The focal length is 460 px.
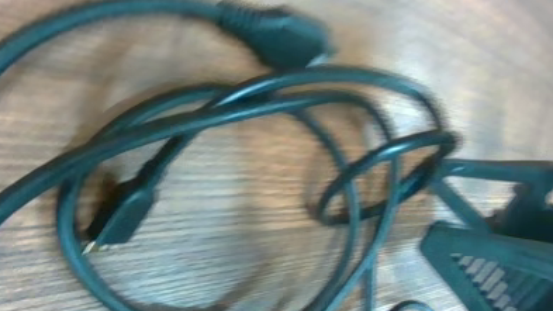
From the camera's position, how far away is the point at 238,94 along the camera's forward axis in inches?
6.30

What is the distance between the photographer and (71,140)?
5.38 inches

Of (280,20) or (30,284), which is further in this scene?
(280,20)

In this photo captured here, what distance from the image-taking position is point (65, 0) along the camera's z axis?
0.13m

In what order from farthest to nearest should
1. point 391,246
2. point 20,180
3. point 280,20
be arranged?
point 391,246
point 280,20
point 20,180

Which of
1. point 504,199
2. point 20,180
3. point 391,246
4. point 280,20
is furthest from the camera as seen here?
point 504,199

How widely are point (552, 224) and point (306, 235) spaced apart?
0.15 meters

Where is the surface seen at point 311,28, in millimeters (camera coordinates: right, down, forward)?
(13, -47, 173)

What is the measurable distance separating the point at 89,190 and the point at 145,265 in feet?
0.12

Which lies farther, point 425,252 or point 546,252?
point 425,252

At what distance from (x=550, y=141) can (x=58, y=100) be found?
1.468ft

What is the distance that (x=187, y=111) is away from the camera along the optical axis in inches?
5.69

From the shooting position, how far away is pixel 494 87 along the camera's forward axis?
32.7cm

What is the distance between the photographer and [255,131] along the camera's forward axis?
184mm

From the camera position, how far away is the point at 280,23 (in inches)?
6.54

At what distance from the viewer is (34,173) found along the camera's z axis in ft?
0.40

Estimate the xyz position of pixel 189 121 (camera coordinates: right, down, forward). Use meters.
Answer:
(-0.027, -0.010, 0.141)

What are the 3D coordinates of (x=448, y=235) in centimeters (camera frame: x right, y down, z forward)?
(7.7, 3.6, 20.1)

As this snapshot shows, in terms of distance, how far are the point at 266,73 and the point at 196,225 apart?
62mm

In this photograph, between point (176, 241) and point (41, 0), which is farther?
point (176, 241)

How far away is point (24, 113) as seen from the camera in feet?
0.42

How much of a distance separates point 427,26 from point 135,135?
184 millimetres

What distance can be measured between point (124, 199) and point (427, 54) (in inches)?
7.51
